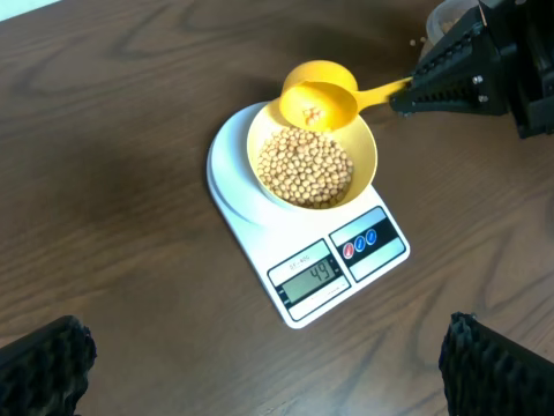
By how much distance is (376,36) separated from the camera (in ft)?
1.66

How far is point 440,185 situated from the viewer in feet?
1.45

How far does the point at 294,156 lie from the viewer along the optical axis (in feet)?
1.22

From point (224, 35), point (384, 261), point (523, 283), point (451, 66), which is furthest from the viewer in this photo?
point (224, 35)

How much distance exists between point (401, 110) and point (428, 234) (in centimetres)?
17.9

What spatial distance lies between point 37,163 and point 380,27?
1.506ft

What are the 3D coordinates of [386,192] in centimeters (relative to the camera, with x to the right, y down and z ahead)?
(12.4, -1.8, 42.8)

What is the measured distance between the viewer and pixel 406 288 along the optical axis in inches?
15.51

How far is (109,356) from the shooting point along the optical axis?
334 millimetres

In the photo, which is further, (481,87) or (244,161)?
(244,161)

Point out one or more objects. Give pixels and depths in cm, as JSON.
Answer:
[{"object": "scoop", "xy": [316, 102], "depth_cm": 31.5}]

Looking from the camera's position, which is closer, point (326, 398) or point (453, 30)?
point (453, 30)

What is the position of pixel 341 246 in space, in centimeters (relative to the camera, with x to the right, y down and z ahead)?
(6.4, 3.9, 37.8)

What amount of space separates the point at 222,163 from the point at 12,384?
1.024 feet

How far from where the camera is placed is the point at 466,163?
1.498ft

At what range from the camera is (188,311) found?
0.36m

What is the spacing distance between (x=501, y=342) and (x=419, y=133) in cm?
41.9

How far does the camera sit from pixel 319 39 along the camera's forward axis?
492mm
